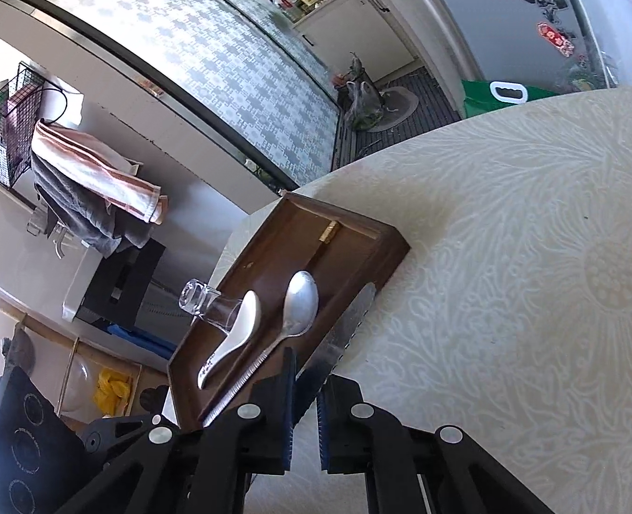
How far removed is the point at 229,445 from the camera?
6.0 centimetres

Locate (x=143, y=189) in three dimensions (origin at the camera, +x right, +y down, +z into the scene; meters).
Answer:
(-0.361, -0.150, 0.521)

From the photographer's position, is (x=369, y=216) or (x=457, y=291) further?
(x=369, y=216)

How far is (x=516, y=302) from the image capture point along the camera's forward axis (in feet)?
0.46

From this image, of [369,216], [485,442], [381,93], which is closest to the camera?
[485,442]

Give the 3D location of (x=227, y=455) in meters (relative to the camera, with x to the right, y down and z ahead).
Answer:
(-0.022, 0.049, 0.057)

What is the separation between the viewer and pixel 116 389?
3.042 ft

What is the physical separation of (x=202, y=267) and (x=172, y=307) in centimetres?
29.5

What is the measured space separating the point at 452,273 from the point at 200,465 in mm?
181

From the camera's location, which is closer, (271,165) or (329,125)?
(271,165)

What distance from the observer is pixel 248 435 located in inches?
2.72

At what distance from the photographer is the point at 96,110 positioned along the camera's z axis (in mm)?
457

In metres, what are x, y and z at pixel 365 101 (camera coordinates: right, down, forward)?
(0.283, -0.877, 1.451)

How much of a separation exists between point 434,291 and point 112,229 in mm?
681

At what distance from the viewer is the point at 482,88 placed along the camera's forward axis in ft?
1.76

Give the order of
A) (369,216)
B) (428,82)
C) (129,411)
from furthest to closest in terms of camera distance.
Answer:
(428,82), (129,411), (369,216)

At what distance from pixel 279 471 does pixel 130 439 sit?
126mm

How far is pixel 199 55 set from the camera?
807 millimetres

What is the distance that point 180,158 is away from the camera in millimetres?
613

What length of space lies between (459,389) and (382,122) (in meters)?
1.61

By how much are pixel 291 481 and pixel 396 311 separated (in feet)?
0.49

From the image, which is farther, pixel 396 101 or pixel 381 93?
pixel 381 93

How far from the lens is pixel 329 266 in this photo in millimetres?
251
